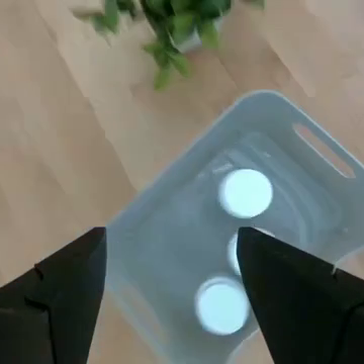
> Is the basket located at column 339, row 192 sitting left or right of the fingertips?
Right
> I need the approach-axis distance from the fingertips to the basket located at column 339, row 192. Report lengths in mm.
153 mm
